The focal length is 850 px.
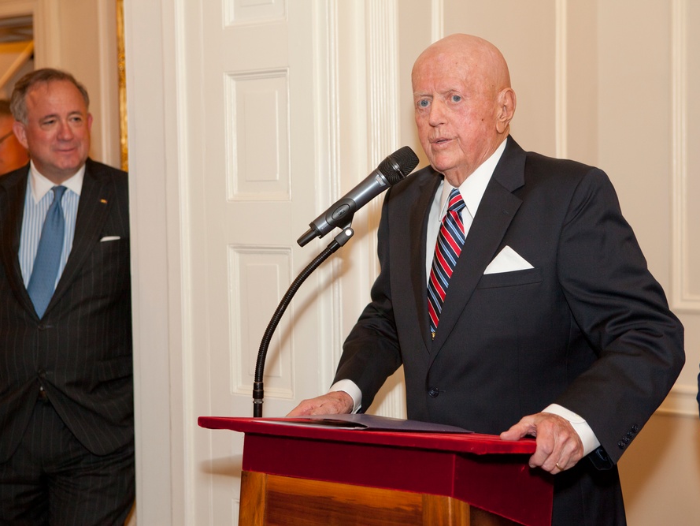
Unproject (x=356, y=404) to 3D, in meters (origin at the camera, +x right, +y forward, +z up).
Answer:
(0.01, 1.97, -0.33)

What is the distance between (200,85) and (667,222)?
1898mm

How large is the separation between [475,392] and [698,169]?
1893 mm

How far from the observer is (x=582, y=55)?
347 cm

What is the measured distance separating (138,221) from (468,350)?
1.49 metres

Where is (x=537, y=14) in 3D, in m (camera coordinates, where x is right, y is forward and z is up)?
(0.75, 3.39, 1.00)

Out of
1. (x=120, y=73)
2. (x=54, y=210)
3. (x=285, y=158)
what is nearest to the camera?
(x=285, y=158)

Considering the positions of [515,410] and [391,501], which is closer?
[391,501]

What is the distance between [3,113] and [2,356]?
2.02 m

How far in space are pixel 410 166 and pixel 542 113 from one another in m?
1.67

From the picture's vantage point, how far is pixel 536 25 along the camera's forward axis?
339 cm

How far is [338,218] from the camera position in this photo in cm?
183

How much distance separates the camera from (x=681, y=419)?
11.0ft

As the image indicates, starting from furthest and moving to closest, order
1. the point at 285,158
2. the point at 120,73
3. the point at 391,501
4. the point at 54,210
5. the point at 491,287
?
the point at 120,73 → the point at 54,210 → the point at 285,158 → the point at 491,287 → the point at 391,501

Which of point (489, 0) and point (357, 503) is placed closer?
point (357, 503)

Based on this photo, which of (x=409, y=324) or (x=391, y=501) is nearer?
(x=391, y=501)

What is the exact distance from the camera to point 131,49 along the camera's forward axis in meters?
2.89

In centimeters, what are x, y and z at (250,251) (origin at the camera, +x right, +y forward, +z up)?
(-32, 272, 4)

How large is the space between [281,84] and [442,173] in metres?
0.79

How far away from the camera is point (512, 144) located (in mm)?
2008

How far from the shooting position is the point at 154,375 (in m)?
2.90

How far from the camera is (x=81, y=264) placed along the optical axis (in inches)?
119

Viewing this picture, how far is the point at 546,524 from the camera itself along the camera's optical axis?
5.11ft
